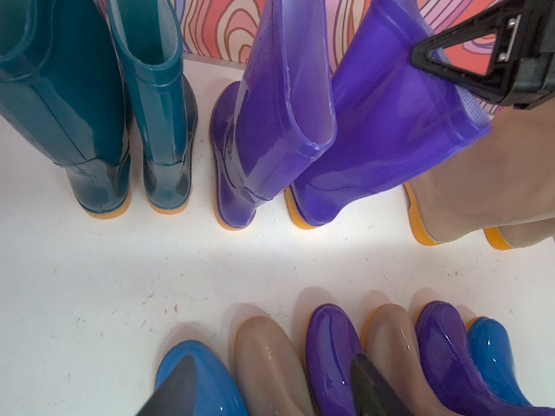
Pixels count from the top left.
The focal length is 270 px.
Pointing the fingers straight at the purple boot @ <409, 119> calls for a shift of 13 cm to the right and 5 cm up.
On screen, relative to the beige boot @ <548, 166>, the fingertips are lower.
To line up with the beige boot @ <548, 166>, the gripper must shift right.
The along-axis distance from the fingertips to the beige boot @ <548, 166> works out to 24 cm.
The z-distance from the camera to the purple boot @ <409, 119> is 26 cm.
